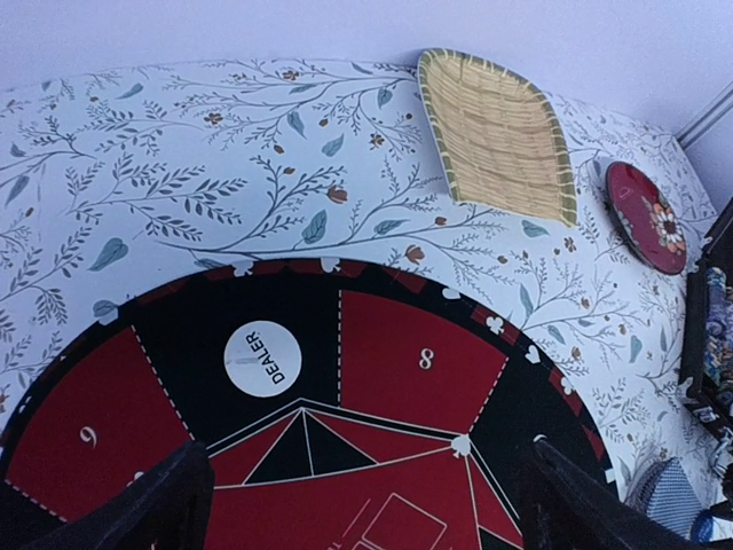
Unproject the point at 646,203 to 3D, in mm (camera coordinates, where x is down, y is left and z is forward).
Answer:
(-87, -369, 412)

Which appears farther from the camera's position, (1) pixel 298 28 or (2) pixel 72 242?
(1) pixel 298 28

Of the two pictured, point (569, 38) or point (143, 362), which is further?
point (569, 38)

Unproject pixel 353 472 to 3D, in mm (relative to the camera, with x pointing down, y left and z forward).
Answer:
(122, 6, 213)

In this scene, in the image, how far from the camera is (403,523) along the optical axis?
206 millimetres

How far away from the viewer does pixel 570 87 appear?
0.45 metres

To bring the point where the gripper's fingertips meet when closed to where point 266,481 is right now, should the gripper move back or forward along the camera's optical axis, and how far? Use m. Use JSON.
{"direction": "forward", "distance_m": 0.105}

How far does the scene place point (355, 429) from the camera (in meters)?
0.23

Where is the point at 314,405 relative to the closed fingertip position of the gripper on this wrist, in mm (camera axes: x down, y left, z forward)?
(30, 30, 131)

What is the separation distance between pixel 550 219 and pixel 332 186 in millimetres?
187

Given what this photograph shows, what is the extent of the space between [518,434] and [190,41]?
0.43m

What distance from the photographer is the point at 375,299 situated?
0.26 meters

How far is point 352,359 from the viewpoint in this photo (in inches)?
9.56

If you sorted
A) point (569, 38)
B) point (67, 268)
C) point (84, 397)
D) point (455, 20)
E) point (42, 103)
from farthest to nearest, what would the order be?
point (569, 38)
point (455, 20)
point (42, 103)
point (67, 268)
point (84, 397)

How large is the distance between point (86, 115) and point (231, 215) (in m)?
0.18

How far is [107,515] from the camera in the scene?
0.05 meters

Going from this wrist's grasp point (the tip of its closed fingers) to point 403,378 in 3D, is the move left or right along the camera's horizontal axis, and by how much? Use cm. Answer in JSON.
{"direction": "right", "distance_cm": 2.6}

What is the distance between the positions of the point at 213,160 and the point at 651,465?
0.46 m

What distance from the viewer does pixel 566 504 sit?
0.214 feet

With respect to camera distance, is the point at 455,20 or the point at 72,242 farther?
the point at 455,20

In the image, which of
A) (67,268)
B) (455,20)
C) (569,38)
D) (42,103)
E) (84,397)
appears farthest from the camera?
(569,38)

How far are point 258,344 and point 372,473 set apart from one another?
106mm

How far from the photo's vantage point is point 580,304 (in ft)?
1.04

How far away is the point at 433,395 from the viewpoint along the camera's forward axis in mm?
246

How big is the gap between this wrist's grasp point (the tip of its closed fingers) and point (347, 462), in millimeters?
137

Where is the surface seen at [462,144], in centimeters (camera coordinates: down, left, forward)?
(-11.2, -8.9, 33.1)

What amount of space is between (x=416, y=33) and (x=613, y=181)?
281mm
